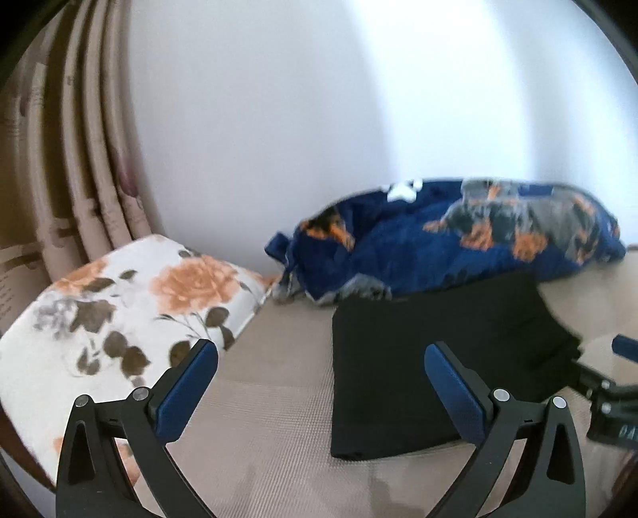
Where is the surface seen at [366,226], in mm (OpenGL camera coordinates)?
(86, 80, -448)

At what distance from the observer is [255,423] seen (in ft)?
0.771

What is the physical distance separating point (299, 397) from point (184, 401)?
0.217 meters

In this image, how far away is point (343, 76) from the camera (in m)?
0.389

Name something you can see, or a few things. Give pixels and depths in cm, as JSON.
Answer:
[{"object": "black pants", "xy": [392, 370], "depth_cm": 23.7}, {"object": "white floral pillow", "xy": [120, 311], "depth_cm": 30.1}, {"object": "beige mat", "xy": [271, 399], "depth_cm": 26.7}]

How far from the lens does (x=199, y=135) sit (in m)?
0.511

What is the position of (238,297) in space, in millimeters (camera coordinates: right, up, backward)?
(-148, -49, -427)

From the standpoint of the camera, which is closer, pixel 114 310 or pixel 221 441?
pixel 221 441

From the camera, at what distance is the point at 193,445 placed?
0.207m

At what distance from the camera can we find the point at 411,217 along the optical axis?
0.406m

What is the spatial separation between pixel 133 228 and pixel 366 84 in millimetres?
725

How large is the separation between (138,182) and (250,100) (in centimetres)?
45.5

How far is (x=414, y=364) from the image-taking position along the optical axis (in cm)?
24.1

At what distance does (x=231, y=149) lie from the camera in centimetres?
51.6

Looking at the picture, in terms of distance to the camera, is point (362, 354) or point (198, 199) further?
point (198, 199)

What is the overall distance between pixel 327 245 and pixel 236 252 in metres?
0.330

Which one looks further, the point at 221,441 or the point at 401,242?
the point at 401,242

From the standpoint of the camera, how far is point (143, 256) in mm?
431
